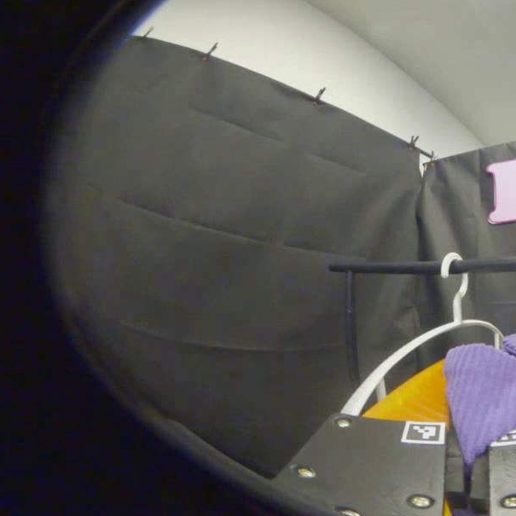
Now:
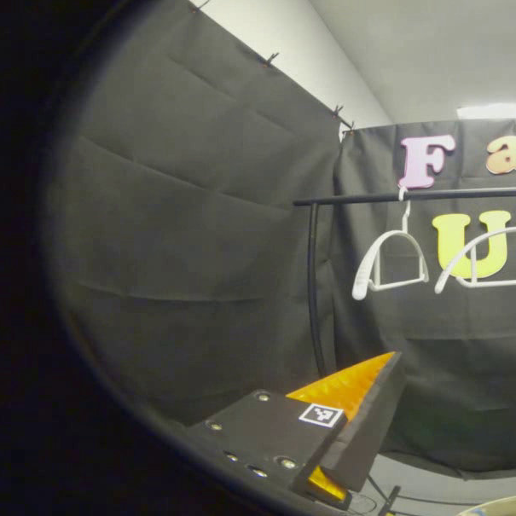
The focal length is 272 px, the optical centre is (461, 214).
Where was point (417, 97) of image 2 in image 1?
[504, 116]
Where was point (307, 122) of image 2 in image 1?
[378, 158]
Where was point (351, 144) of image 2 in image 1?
[433, 177]
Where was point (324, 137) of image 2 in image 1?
[401, 172]
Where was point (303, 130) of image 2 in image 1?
[374, 167]
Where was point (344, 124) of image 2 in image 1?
[424, 155]
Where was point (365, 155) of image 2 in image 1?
[449, 188]
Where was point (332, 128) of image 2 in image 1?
[410, 161]
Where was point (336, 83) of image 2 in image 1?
[408, 110]
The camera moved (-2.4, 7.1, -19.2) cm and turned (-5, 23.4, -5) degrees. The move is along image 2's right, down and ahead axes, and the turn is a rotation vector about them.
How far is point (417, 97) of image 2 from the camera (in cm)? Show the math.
Match in image 1: (504, 116)
Lens distortion: too large to triangulate
Depth ≈ 269.1 cm
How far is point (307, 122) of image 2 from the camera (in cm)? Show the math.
Match in image 1: (378, 158)
Lens distortion: too large to triangulate
Depth ≈ 109.4 cm
